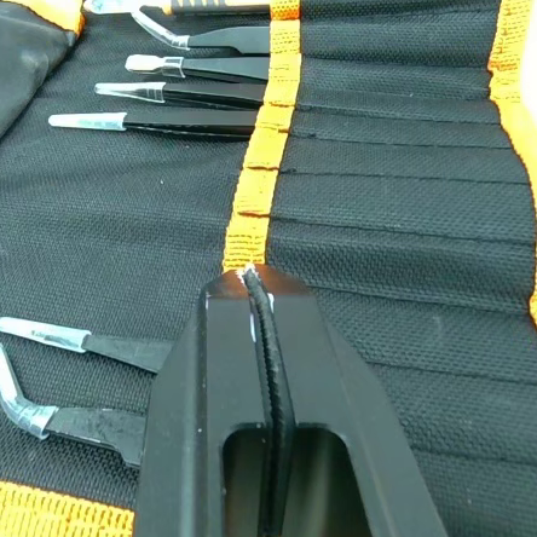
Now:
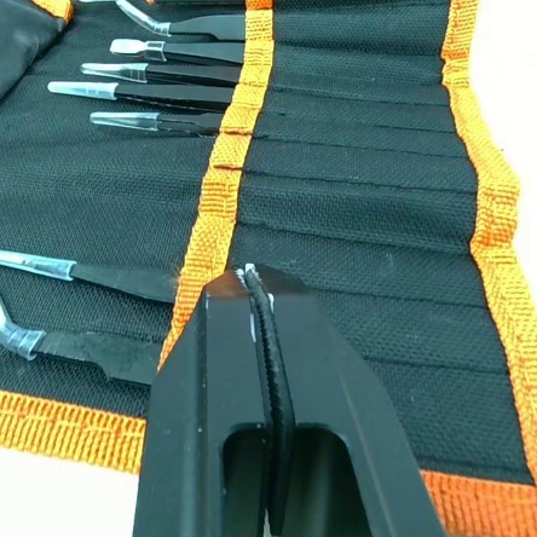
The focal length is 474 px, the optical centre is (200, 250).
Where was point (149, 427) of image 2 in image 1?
on the gripper
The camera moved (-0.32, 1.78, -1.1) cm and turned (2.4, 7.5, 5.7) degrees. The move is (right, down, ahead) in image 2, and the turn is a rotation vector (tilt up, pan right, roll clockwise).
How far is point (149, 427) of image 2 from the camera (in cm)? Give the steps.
In image 1: it moves with the camera, so can't triangulate
Depth ≈ 6.1 cm
